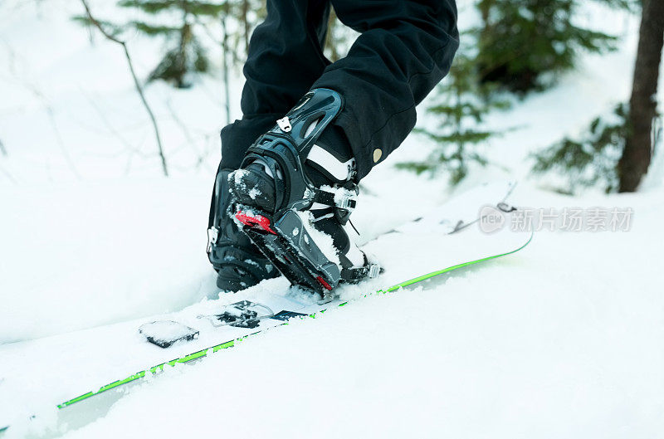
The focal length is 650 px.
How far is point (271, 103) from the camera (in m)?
1.418
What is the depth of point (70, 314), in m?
1.275
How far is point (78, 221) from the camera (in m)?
1.524
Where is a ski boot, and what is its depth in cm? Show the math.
Pixel: (302, 197)
Edges: (290, 110), (317, 291)
Apparent size = sqrt((317 - 290)^2 + (291 - 110)^2) = 183 px
True size: about 33.0 cm
Distance = focal length * true size / apparent size = 650 * 33.0 / 183 = 117.2 cm
